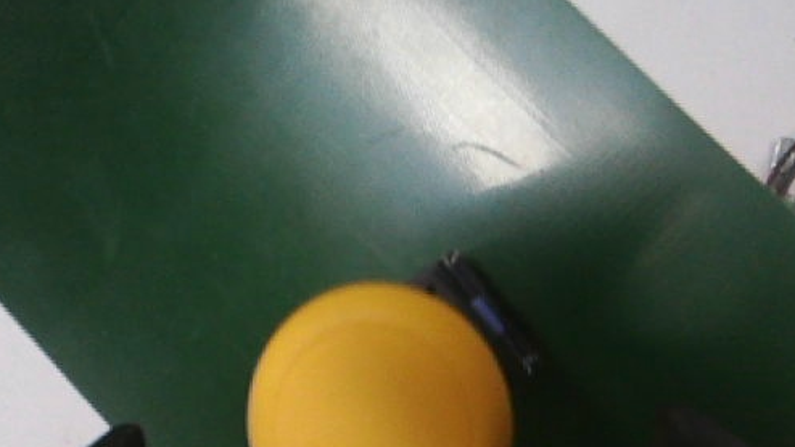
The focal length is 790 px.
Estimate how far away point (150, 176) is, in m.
0.197
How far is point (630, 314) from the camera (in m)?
0.176
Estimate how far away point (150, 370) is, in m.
0.198
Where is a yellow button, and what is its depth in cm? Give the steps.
Pixel: (382, 404)
Edge pixels: (248, 423), (512, 423)
Size in the image = 512 − 248 = 264 px
True size ≈ 4.2 cm
Depth = focal length × true size / size in the image = 790 × 4.2 / 264 = 12.6 cm
